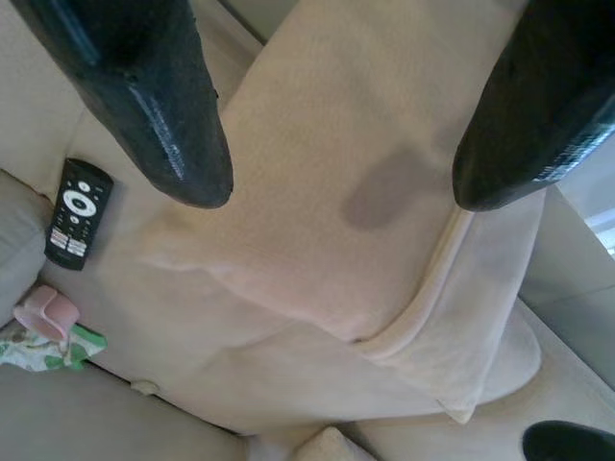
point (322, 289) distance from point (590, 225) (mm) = 696
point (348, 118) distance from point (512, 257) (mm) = 159
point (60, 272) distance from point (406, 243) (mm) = 458
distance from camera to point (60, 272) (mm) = 490
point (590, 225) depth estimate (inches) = 27.8
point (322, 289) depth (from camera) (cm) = 22.3
